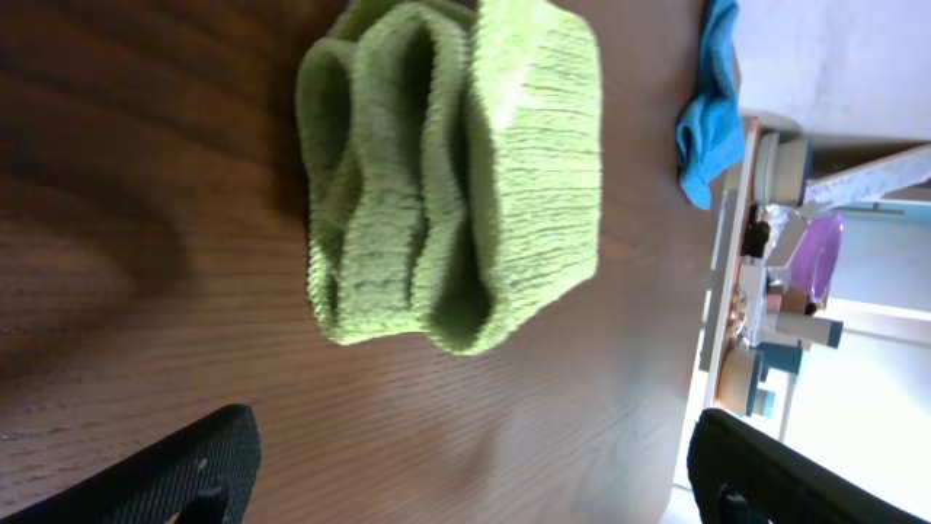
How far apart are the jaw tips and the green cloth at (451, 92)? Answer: It measures 7.8 cm.
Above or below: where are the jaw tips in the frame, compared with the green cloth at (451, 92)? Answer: In the frame, the jaw tips are below the green cloth at (451, 92).
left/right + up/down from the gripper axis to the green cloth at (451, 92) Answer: Move the gripper 0.4 cm to the left and 5.9 cm up.
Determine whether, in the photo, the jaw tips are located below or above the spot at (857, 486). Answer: In the photo, the jaw tips are above the spot at (857, 486).
